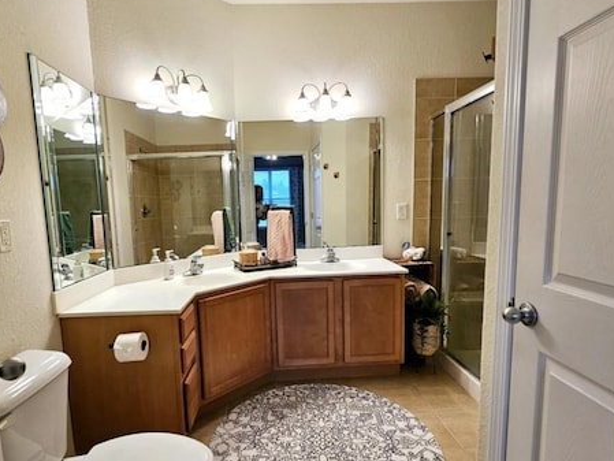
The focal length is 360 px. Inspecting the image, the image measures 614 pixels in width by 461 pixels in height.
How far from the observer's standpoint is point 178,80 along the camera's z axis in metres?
2.27

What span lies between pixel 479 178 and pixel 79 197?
2376 millimetres

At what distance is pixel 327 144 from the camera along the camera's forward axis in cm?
278

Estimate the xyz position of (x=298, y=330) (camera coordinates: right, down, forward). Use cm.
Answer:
(-6, 65, 235)

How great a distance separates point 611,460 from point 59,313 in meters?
1.83

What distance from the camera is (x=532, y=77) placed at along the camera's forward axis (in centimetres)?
98

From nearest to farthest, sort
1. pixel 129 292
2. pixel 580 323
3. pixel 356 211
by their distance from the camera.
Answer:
pixel 580 323 < pixel 129 292 < pixel 356 211

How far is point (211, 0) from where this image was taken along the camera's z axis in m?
2.42

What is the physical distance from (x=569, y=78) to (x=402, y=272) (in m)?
1.65

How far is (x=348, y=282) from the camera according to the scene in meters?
2.37

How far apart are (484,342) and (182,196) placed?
6.09ft

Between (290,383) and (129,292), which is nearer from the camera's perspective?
(129,292)

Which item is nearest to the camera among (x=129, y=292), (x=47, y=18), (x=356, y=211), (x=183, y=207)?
(x=47, y=18)

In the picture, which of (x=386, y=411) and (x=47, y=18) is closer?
(x=47, y=18)

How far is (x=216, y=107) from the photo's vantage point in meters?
2.50

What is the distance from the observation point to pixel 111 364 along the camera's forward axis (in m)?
1.55

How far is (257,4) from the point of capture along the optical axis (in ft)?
8.40

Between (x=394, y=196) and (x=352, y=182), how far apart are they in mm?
340

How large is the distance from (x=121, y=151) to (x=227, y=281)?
0.96m

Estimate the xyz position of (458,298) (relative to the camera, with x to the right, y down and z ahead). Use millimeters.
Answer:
(1084, 502, 2717)

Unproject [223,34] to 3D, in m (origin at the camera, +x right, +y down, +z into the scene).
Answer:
(-0.59, -1.35, 2.52)

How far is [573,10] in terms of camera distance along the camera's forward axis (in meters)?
0.86

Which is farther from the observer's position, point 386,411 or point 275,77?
point 275,77
